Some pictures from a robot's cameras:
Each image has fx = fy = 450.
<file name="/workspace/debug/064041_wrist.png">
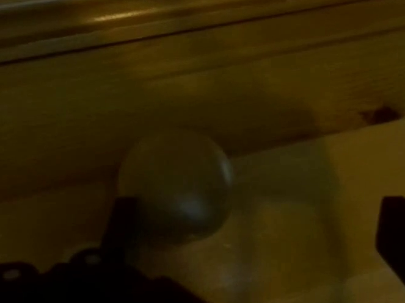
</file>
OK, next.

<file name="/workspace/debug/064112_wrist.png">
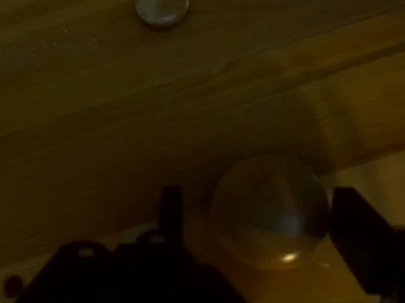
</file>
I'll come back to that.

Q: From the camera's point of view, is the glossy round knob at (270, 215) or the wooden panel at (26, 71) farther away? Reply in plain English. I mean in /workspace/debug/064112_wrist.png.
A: The wooden panel lies farther out.
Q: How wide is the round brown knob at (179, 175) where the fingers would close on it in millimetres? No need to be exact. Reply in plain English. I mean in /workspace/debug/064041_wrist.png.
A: Around 42 mm across.
